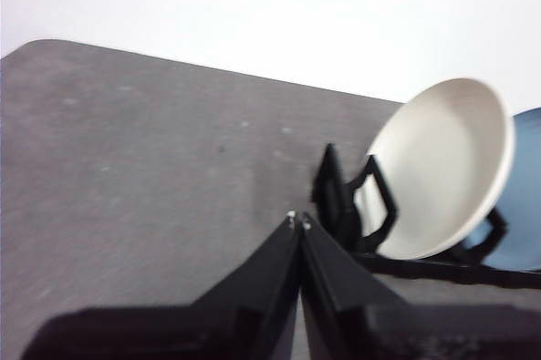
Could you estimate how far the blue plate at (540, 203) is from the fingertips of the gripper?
41.6cm
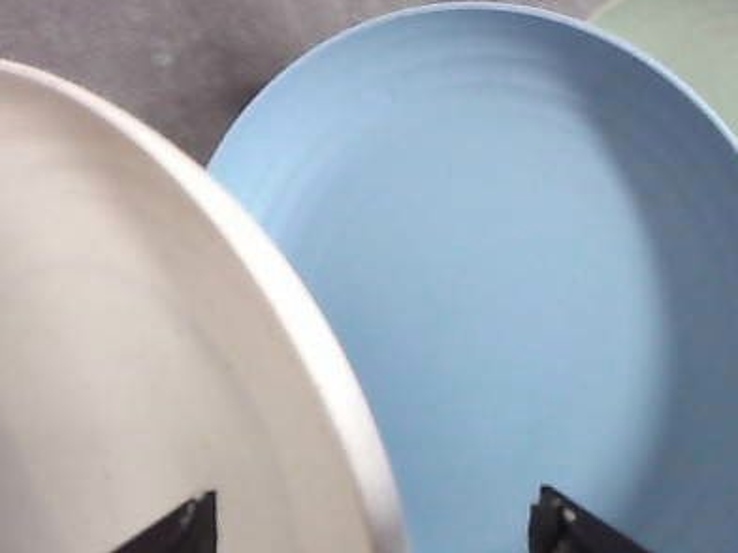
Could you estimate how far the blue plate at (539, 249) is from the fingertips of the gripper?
14.8cm
